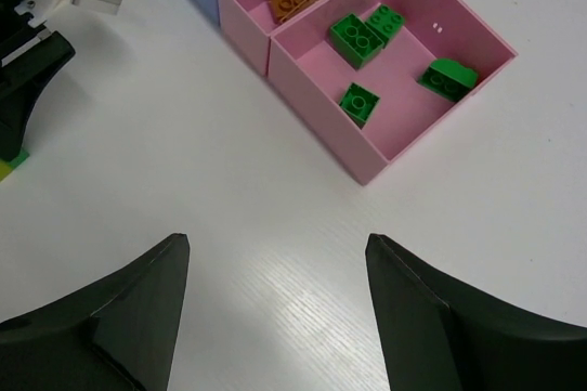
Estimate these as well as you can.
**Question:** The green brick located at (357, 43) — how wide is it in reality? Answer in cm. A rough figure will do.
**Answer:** Maybe 5 cm.

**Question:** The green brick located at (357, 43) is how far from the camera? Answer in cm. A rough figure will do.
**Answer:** Depth: 42 cm.

